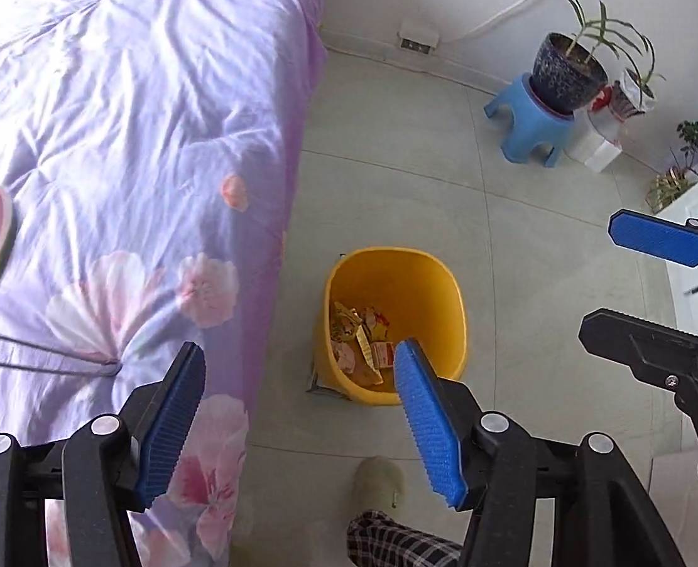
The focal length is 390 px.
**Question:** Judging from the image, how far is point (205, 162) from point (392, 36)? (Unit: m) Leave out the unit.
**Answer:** 1.114

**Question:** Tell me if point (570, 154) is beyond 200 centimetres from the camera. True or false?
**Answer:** false

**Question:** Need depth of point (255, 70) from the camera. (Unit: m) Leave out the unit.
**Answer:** 0.481

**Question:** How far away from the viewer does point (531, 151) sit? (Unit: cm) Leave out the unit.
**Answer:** 128.5

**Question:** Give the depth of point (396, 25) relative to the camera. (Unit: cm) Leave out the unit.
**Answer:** 112.9

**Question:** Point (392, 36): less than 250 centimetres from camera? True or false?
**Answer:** true

